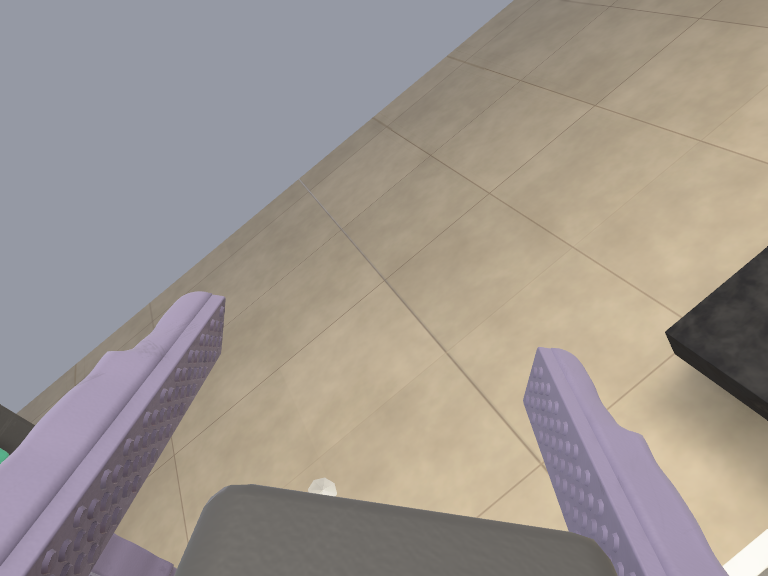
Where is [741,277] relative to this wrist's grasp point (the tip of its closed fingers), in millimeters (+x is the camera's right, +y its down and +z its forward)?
(717, -37, 1110)

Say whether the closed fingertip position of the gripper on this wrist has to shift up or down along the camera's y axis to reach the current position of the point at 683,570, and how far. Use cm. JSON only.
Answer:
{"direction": "down", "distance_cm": 2.5}

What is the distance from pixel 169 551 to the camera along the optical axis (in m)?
2.018

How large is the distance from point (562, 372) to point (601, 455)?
0.034m

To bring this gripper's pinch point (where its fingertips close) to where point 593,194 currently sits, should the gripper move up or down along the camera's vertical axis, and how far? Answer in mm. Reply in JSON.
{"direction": "up", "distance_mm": 314}

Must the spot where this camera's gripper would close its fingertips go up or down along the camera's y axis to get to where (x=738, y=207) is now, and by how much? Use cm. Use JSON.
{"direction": "up", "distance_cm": 23.0}

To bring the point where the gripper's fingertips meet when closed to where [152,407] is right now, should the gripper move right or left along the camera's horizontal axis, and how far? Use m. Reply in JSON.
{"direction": "left", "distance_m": 0.040}

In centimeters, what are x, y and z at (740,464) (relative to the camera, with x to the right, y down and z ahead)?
(71.7, 35.5, 128.5)

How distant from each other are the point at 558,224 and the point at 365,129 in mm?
1522

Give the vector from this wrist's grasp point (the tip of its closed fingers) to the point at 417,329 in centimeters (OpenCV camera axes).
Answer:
(11.0, 11.8, 189.9)

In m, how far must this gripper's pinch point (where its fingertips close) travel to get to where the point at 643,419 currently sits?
1.447

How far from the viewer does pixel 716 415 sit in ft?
4.507

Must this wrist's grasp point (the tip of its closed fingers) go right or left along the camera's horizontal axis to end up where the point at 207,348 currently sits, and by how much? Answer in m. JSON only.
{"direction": "left", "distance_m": 0.040}

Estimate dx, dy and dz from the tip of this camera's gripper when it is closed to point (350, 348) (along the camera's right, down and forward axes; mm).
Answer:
(-113, 191, 2020)

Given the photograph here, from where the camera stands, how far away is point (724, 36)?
2192 millimetres

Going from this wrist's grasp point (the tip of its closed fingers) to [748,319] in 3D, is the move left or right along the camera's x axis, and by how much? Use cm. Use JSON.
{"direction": "right", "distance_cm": 69.4}

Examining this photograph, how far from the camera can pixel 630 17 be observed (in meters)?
2.595

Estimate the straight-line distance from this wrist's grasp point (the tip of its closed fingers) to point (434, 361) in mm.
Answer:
1783

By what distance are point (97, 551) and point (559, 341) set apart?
5.624ft

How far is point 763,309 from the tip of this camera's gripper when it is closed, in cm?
126.7
